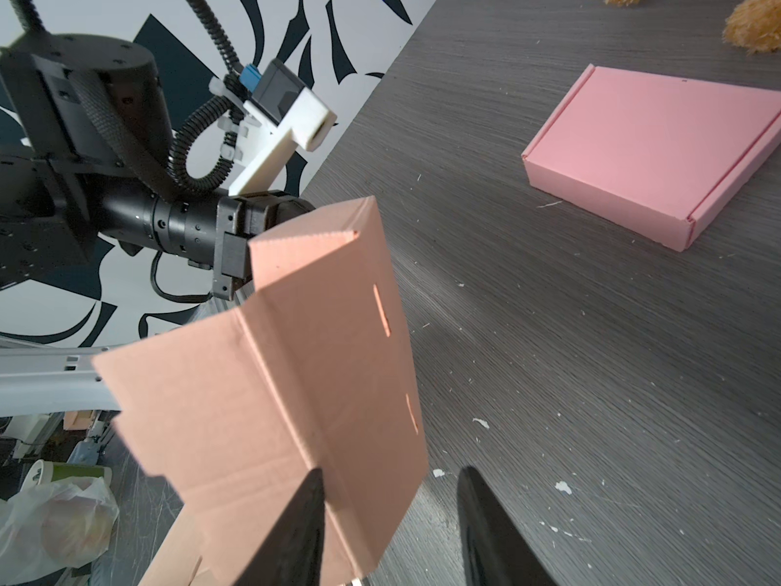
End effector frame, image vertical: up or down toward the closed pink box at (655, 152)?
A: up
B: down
A
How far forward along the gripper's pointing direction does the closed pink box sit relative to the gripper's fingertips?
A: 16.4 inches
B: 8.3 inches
B
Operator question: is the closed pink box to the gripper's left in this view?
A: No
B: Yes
A
